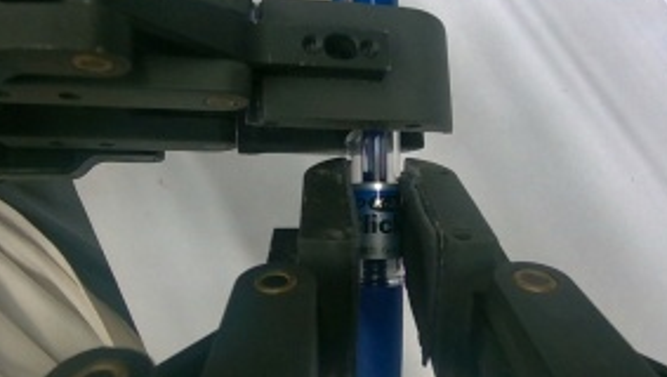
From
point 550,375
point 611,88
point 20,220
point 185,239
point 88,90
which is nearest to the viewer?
point 550,375

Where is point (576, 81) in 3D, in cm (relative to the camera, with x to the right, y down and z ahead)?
(8.3, -3.7, 17.4)

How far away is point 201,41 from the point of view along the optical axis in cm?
7.6

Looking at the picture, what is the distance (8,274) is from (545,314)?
0.272 m

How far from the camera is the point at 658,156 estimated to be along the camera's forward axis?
0.544ft

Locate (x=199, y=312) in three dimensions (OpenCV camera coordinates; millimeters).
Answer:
(-54, 49, 206)

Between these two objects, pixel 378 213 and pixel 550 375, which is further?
pixel 378 213

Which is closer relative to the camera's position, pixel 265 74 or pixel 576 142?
pixel 265 74

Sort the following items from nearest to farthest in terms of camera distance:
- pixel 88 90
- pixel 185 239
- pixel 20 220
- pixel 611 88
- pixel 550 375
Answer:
pixel 550 375 < pixel 88 90 < pixel 611 88 < pixel 185 239 < pixel 20 220

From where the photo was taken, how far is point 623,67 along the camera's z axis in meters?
0.170

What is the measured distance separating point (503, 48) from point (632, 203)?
2.67 inches

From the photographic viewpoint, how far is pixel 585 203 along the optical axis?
17.1cm

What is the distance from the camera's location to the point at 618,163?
169 millimetres

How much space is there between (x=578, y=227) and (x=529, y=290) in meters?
0.119

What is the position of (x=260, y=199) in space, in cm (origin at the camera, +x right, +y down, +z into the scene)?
(-2.9, 0.4, 20.2)

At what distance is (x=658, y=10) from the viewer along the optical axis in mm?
168

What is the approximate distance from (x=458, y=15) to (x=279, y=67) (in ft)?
0.390

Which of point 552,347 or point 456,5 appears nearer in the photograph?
point 552,347

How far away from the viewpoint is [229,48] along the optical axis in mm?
81

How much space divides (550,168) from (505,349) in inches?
4.94

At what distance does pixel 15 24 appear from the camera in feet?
0.199

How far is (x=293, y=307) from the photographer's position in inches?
2.57

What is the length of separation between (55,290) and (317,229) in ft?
0.742
